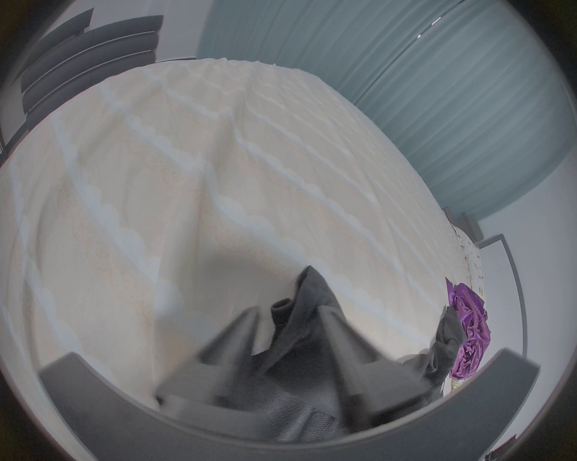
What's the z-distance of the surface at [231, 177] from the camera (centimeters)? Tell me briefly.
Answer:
12.1 centimeters.
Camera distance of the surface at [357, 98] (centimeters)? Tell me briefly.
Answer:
Approximately 88.4 centimeters.
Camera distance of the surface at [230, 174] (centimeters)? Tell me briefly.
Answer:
It's 12.2 centimeters away.
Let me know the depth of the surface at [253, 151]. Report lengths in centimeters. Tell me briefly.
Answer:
It's roughly 14.6 centimeters from the lens.
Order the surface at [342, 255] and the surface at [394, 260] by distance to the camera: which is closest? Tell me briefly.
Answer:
The surface at [342, 255] is closer to the camera.
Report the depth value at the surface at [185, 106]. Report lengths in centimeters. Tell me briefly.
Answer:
13.1 centimeters or so.
